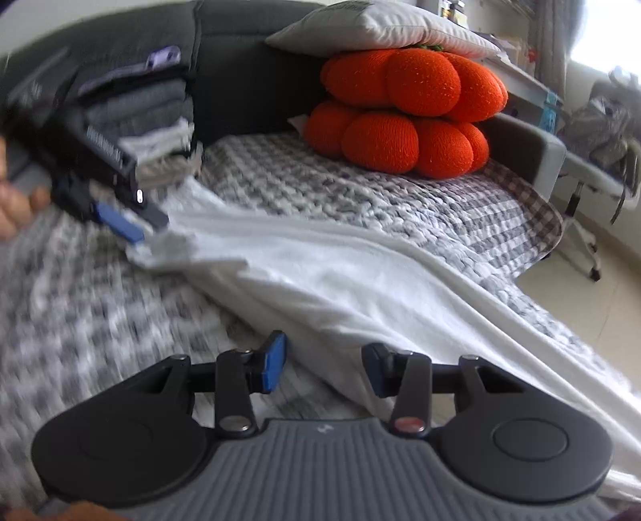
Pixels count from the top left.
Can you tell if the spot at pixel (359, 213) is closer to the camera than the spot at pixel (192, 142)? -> yes
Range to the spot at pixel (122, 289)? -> Roughly 20.9 cm.
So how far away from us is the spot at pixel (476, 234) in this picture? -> Approximately 38.8 cm.
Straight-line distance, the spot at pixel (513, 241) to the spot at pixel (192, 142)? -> It's about 55.4 cm.
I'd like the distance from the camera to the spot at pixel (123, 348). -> About 15.4 cm.
